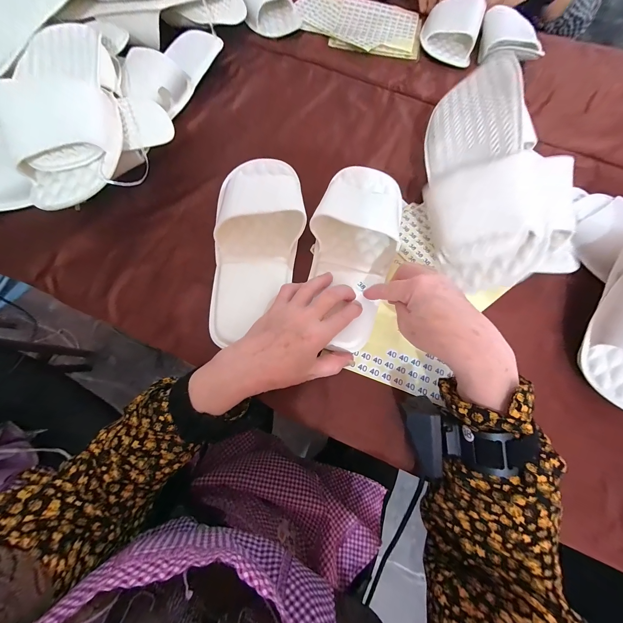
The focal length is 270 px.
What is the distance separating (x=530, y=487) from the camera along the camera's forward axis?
0.679 feet

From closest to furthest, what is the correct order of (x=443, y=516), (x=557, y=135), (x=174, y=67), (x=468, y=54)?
(x=443, y=516)
(x=174, y=67)
(x=557, y=135)
(x=468, y=54)

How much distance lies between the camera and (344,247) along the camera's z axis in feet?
1.14

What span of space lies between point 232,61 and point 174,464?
653mm

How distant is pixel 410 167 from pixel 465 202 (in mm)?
174

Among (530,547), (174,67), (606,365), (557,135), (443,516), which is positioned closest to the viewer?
(530,547)

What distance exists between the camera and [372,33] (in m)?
0.56

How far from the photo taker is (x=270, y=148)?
433mm

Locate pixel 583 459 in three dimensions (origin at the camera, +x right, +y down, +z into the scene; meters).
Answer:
(0.291, 0.158, 0.284)

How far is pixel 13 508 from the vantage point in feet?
0.66

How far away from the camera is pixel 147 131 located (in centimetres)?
34.6

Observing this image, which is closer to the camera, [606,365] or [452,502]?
[452,502]

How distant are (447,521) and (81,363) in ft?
4.51

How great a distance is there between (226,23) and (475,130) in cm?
51.4

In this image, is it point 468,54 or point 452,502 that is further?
point 468,54

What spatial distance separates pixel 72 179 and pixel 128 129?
0.10 meters

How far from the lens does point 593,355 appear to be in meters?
0.30

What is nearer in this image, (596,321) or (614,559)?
(614,559)

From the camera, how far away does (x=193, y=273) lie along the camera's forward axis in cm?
33.0

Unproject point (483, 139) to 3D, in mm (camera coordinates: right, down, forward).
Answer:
(206, -206, 319)

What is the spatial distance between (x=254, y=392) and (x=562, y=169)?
0.43 meters

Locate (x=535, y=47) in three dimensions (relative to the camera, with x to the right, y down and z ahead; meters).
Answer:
(0.432, -0.510, 0.515)

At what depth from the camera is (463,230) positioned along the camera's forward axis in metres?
0.30
